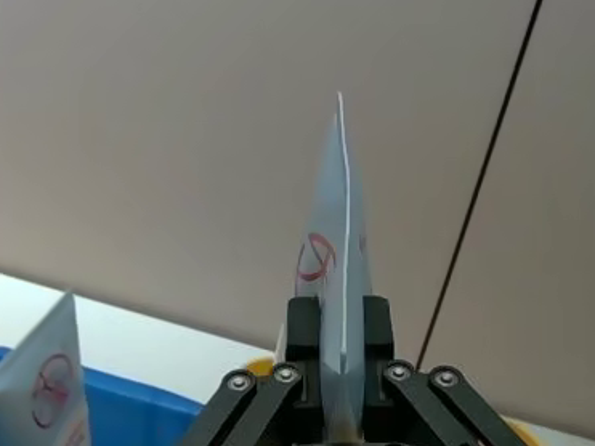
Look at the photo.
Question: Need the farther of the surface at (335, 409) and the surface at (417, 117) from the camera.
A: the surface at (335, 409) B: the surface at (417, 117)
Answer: B

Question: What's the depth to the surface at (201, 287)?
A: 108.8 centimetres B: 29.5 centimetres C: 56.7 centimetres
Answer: C

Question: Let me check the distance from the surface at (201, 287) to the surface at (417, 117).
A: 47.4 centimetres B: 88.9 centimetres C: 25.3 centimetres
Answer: C

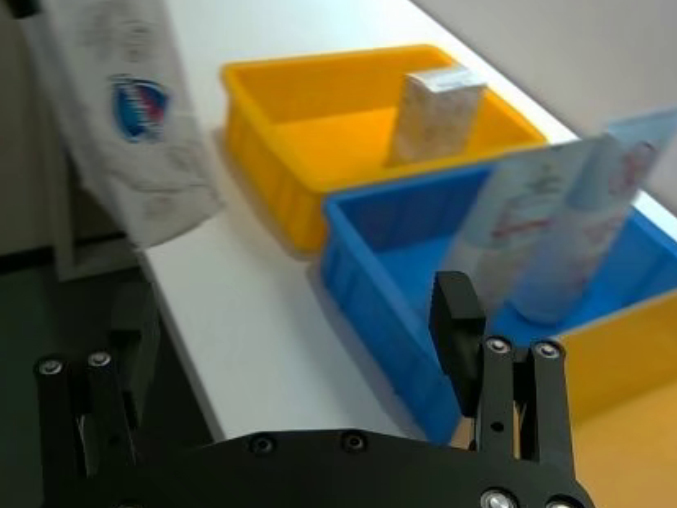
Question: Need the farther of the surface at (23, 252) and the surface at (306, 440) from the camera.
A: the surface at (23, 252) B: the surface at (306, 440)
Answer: A

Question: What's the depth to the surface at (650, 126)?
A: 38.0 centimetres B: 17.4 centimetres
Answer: A

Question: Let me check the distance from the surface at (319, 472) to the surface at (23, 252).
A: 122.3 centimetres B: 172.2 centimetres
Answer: A

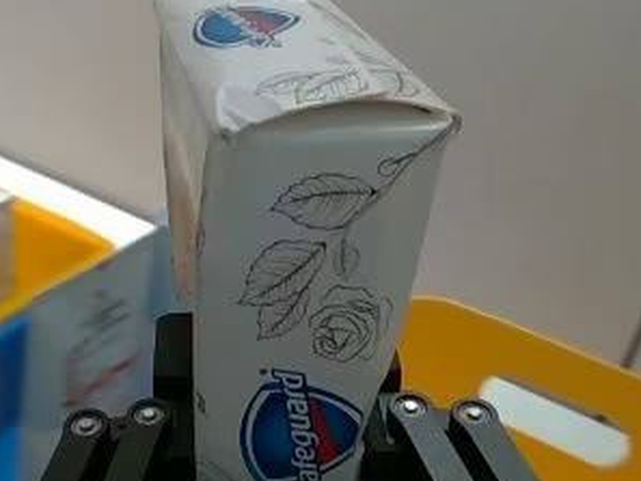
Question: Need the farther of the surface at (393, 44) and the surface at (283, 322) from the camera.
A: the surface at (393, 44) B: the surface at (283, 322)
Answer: A

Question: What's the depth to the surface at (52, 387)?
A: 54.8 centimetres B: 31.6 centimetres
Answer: B

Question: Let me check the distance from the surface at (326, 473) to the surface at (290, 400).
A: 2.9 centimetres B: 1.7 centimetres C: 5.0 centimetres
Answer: B

